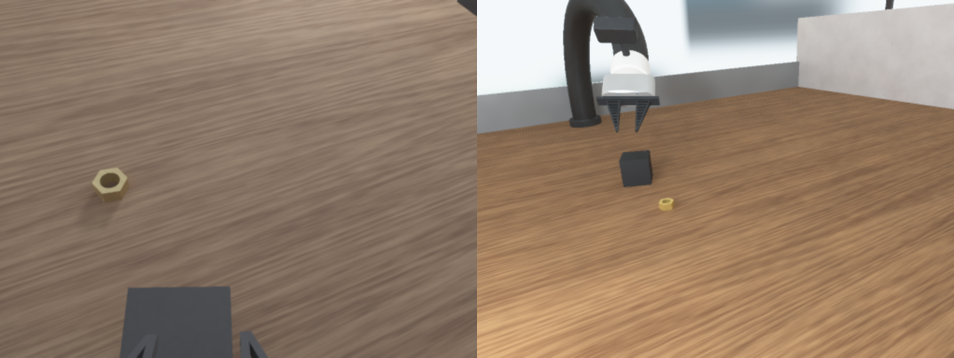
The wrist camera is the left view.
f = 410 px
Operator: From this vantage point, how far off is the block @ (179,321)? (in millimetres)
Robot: 180mm
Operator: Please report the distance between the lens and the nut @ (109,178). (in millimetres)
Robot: 276mm
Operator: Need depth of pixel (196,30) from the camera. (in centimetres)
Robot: 39.5cm
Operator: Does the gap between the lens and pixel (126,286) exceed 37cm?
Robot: no
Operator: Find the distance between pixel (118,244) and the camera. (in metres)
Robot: 0.252m
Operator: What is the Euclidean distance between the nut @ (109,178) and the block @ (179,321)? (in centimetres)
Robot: 12.9cm
